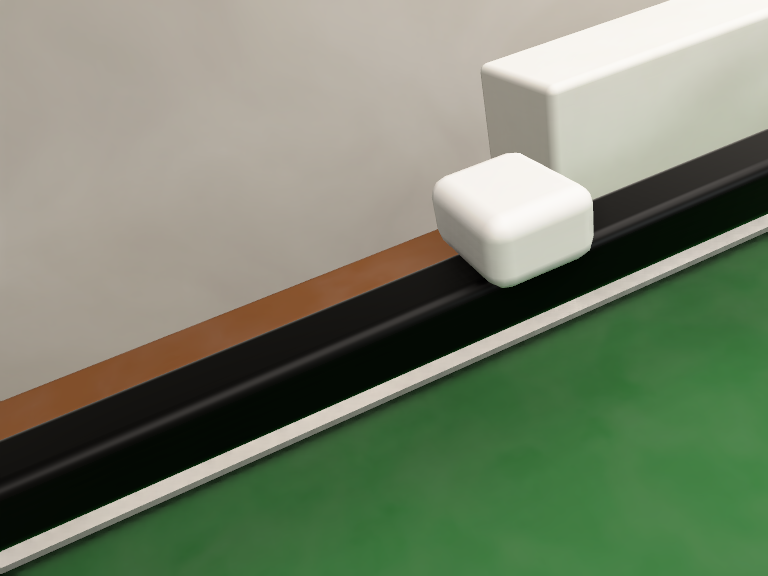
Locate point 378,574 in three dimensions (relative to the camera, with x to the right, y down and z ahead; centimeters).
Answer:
(-0.3, 13.2, 27.1)

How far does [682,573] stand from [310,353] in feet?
0.593

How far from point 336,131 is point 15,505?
96.9 cm

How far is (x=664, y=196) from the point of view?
241mm

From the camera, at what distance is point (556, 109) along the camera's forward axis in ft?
1.041

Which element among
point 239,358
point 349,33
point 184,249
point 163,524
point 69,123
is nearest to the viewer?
point 239,358

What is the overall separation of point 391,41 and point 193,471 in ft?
2.965

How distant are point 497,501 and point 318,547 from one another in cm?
9.1

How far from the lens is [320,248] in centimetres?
119.3

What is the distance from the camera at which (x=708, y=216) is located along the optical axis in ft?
0.801

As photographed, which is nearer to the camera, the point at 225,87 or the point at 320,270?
the point at 225,87

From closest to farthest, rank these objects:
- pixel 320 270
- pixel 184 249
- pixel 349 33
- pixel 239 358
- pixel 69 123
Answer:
pixel 239 358 → pixel 69 123 → pixel 349 33 → pixel 184 249 → pixel 320 270

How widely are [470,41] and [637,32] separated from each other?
806 millimetres

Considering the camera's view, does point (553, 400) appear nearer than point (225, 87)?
Yes

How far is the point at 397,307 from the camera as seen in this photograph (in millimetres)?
219

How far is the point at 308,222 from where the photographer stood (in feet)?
3.794

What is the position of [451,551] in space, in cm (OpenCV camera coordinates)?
(3.1, 12.2, 27.3)

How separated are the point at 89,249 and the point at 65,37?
1.136 ft

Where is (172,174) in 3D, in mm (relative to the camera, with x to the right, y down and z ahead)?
(-368, -197, 1021)

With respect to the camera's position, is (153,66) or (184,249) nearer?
(153,66)

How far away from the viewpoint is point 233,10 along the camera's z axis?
0.935m

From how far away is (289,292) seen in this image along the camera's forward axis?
15.37 inches

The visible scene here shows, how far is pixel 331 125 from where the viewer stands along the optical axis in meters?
1.080
